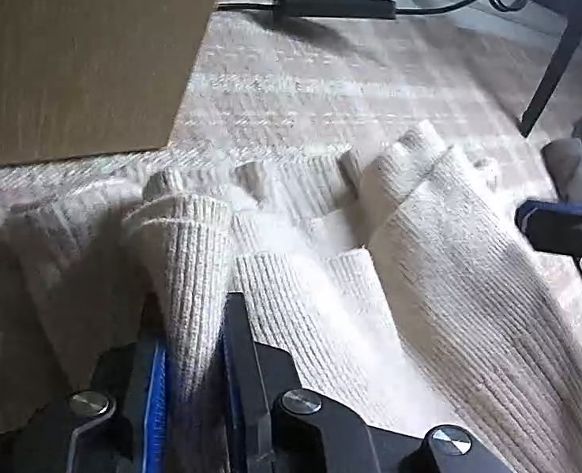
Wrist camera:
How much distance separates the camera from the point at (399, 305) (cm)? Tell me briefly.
Maybe 18.6 centimeters.
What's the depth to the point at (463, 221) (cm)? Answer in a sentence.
The point at (463, 221) sits about 18.8 centimeters away.
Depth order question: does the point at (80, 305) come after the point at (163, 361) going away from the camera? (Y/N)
Y
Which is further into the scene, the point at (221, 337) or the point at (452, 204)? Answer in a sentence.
The point at (452, 204) is more distant.
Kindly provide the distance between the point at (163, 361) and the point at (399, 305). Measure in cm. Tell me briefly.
Roughly 11.1 centimeters.
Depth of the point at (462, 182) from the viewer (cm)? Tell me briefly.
Around 19.4 centimeters.
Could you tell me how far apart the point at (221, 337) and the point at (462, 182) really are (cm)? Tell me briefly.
~13.0 centimeters
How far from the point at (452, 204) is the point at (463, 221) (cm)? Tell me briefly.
Around 0.8 centimeters, point to point.
